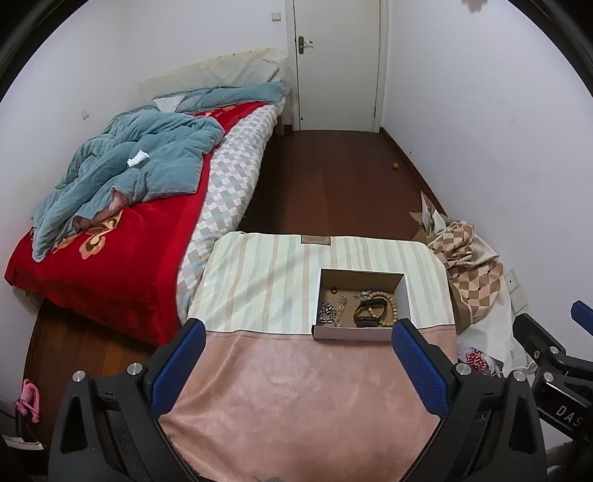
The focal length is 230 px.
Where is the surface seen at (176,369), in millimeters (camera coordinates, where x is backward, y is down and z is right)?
(-74, 52, -50)

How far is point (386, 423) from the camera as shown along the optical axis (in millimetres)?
286

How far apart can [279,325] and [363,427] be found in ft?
0.85

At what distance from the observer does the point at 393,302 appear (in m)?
0.45

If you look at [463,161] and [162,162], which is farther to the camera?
[463,161]

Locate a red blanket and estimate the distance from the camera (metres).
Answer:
[107, 261], 0.489 metres

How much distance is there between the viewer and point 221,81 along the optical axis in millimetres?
1701

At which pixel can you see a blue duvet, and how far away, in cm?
(137, 163), 68.7 cm

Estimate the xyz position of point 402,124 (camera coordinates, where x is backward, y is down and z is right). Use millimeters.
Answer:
(-1670, -1027, 912)

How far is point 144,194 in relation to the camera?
67.5 centimetres

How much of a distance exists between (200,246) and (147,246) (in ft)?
0.49

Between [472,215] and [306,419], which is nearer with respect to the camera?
[306,419]

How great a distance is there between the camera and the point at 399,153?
1810 millimetres

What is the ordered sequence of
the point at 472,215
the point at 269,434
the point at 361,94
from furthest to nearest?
the point at 361,94, the point at 472,215, the point at 269,434

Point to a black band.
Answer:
(368,312)

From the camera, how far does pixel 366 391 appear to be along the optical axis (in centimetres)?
33.5

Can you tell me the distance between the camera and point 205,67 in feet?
5.24

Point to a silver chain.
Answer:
[325, 314]

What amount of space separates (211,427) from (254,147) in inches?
41.04

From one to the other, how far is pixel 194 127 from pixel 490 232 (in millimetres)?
1447

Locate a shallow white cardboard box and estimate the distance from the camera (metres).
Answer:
[404,295], 0.406 metres

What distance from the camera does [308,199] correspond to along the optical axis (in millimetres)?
1419
